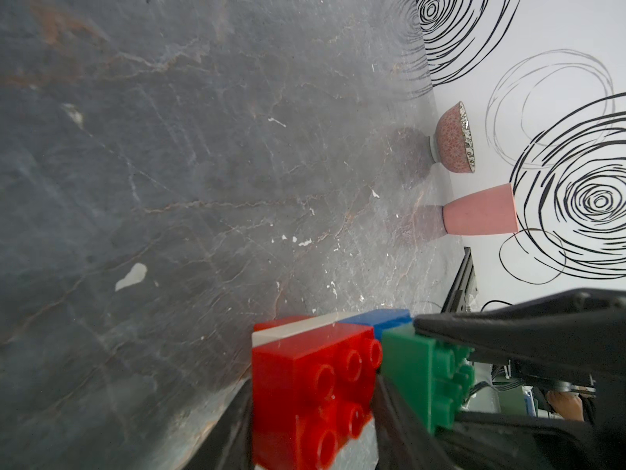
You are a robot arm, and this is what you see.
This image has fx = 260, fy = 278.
Q: What distance is the red brick at (307,378) from the camera at?
A: 7.1 cm
Q: Is the spot at (472,335) more than 20 cm from where the picture was taken? True or false?
A: false
Q: Which of these is closer to the viewer: the spot at (130,178) or the spot at (431,230)?
A: the spot at (130,178)
